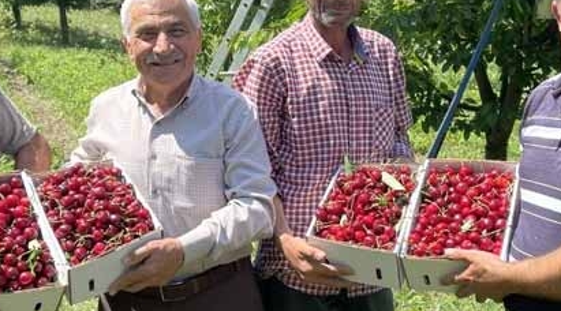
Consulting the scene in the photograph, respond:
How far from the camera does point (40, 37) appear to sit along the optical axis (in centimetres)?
2411

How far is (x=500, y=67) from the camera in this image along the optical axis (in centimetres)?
537

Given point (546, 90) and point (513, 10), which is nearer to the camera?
point (546, 90)

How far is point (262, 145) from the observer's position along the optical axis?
103 inches

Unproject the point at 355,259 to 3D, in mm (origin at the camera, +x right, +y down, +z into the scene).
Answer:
(212, 295, 2381)

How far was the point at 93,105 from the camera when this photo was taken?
8.90ft

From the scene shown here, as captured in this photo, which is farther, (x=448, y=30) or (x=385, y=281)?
(x=448, y=30)

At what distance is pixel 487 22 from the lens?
14.7 feet

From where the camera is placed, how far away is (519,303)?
2328 millimetres

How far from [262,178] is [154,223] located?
1.25ft

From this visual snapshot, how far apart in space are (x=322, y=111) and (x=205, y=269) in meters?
0.69

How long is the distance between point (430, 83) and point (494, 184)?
10.1 ft

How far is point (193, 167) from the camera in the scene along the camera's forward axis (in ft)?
8.27

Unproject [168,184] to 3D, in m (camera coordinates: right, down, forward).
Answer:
(-0.34, 0.09, 2.53)

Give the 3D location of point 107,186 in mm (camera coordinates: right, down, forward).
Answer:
(-505, 89, 2418)

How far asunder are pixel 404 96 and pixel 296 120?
0.49m

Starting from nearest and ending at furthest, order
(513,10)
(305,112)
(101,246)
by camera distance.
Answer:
(101,246), (305,112), (513,10)

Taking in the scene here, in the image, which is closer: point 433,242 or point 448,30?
point 433,242

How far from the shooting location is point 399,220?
97.0 inches

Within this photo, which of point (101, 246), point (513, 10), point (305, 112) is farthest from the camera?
point (513, 10)

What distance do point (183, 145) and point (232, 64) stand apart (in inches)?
114

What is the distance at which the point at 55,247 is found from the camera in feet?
7.09

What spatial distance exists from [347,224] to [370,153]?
0.52 m
